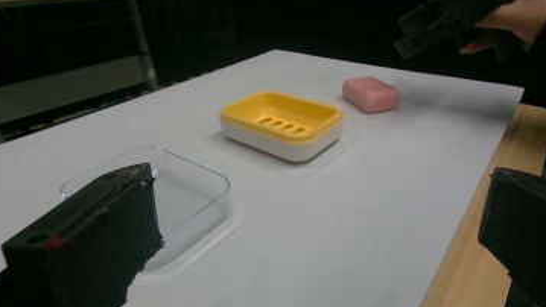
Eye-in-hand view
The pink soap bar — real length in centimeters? close to 8.5 centimeters
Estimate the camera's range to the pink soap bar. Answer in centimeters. Looks like 44.8 centimeters.
